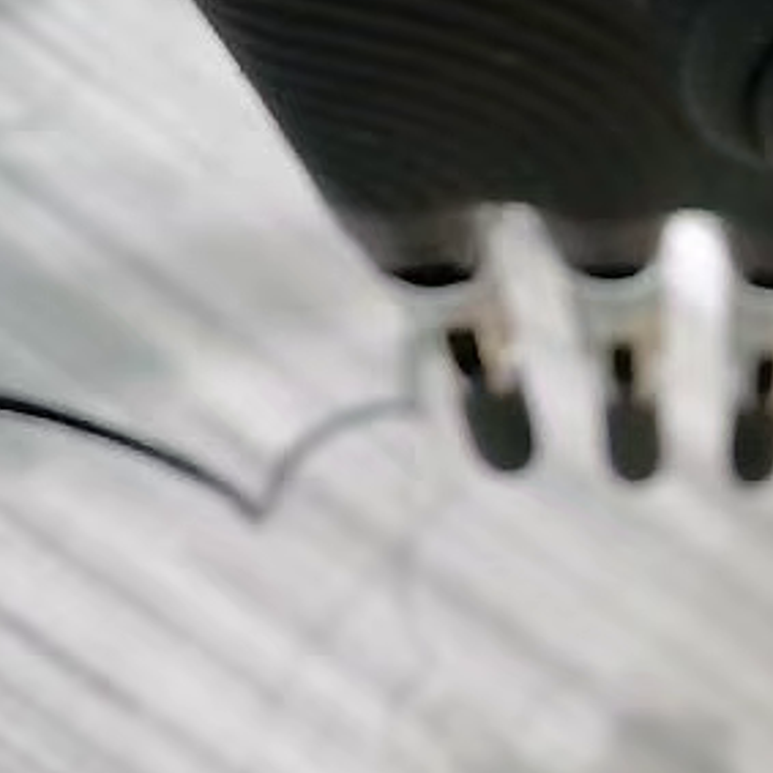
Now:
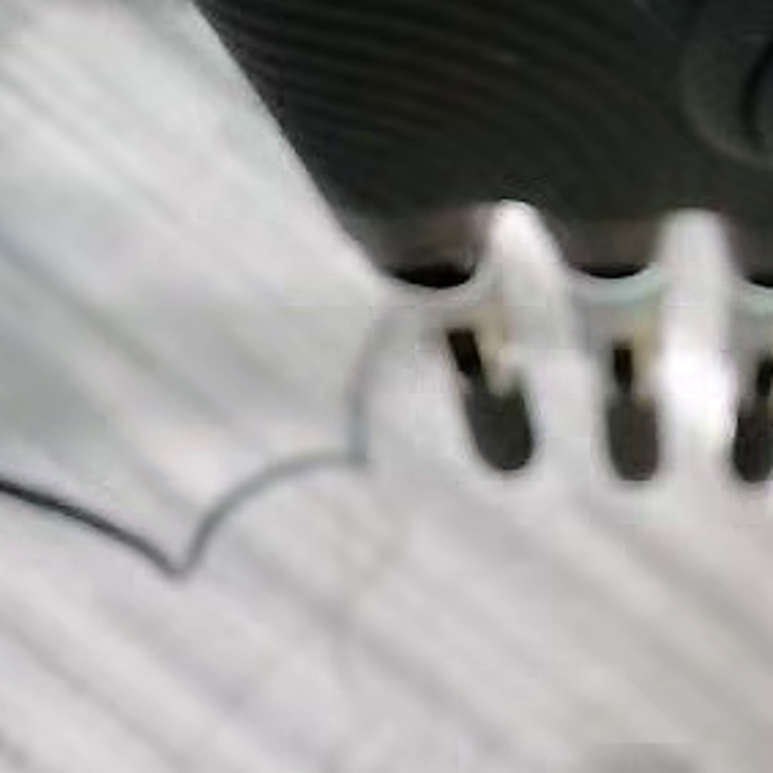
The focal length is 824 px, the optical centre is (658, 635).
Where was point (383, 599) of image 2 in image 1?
[453, 538]
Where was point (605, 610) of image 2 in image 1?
[668, 539]
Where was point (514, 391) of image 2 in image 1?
on the gripper
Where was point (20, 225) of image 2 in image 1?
[77, 187]
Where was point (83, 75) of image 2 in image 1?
[122, 30]
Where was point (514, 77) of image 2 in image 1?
on the gripper
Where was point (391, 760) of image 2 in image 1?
[473, 693]
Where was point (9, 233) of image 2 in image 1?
[67, 196]
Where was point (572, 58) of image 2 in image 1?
on the gripper
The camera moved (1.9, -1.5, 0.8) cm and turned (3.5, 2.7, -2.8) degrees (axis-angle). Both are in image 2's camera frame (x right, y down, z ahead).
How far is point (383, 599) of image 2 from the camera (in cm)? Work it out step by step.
Match in image 1: (453, 538)
Lens distortion: small
With the camera's turn undone = (453, 538) rotated by (-3.5, -2.7, 2.8) degrees = (416, 577)
Disparity in x = 416 − 383 = 33 px
Pixels from centre = 416 − 658 = -242 px
Depth = (focal length × move right − pixels from centre × move ahead) ÷ disparity = (824 × 1.9 − (-242) × 0.8) ÷ 33 = (1565.6 − (-193.6)) ÷ 33 = 1759.2 ÷ 33 = 53.3 cm
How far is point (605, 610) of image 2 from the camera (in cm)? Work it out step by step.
Match in image 1: (668, 539)
Lens distortion: small
With the camera's turn undone = (668, 539) rotated by (-3.5, -2.7, 2.8) degrees = (633, 589)
Disparity in x = 633 − 605 = 28 px
Pixels from centre = 633 − 658 = -25 px
Depth = (focal length × move right − pixels from centre × move ahead) ÷ disparity = (824 × 1.9 − (-25) × 0.8) ÷ 28 = (1565.6 − (-20)) ÷ 28 = 1585.6 ÷ 28 = 56.6 cm
